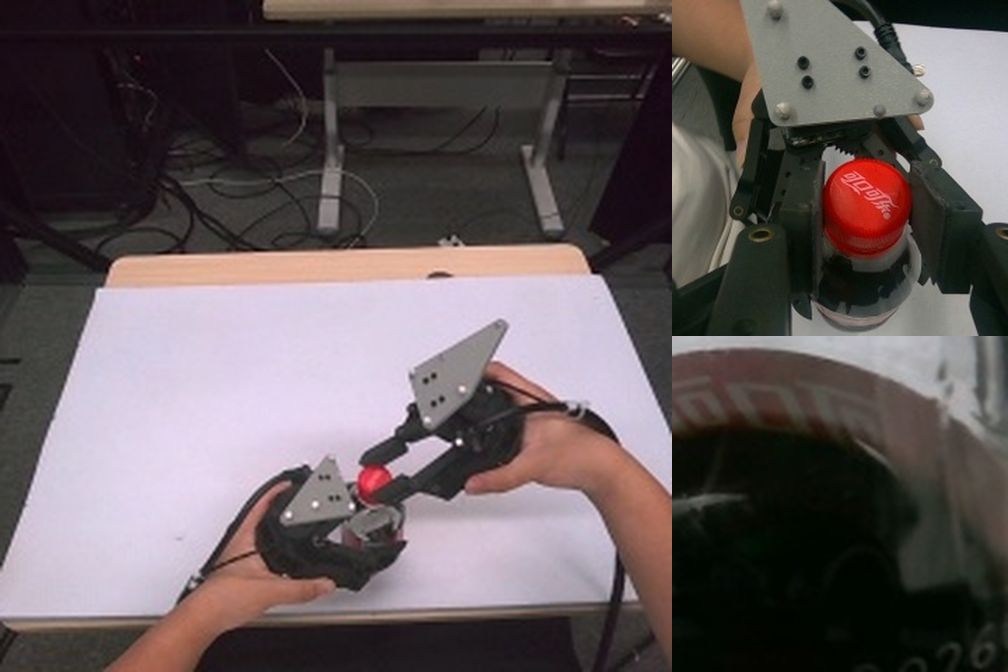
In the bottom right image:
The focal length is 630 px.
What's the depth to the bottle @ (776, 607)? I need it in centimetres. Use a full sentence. The bottle @ (776, 607) sits 6.4 cm from the camera.
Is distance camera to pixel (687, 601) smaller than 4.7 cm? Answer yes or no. no
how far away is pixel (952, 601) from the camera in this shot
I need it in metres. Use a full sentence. The range from the camera to pixel (952, 601) is 0.069 m.
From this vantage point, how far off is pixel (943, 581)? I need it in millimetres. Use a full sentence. The z-distance from the camera to pixel (943, 581) is 69 mm.
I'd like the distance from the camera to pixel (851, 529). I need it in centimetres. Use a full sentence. The camera is separated from pixel (851, 529) by 6.7 cm.
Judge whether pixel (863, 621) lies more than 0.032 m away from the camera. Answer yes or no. yes
